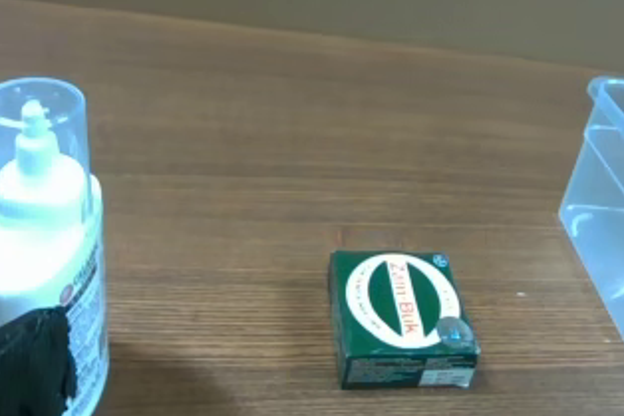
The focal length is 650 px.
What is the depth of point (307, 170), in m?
0.427
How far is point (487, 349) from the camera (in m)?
0.324
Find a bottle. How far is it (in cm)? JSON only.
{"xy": [38, 259], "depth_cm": 19.5}
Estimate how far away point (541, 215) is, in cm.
43.4
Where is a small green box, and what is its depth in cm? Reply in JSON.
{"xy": [406, 341], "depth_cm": 28.8}
